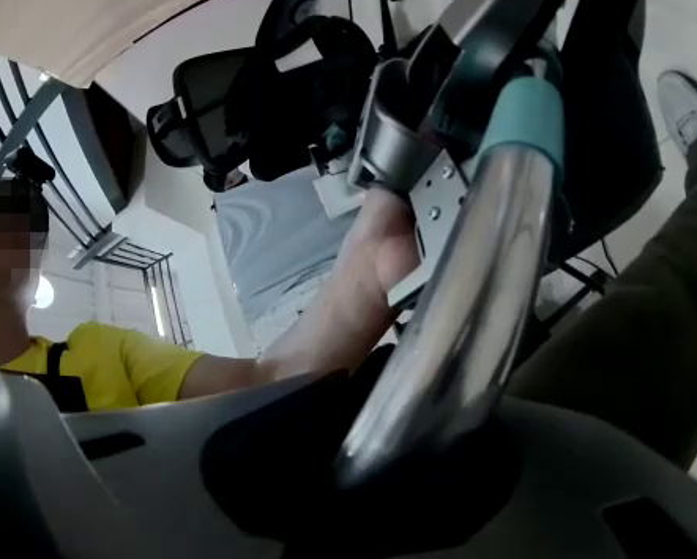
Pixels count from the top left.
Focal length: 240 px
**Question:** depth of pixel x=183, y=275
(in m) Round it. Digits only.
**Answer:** 2.77

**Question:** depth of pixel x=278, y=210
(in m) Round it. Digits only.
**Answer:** 2.03

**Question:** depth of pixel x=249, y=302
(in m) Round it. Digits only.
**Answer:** 2.00

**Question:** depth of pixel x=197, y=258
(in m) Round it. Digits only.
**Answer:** 2.75

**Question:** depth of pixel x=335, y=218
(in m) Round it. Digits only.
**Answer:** 1.94

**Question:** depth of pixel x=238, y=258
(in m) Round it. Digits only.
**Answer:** 2.04

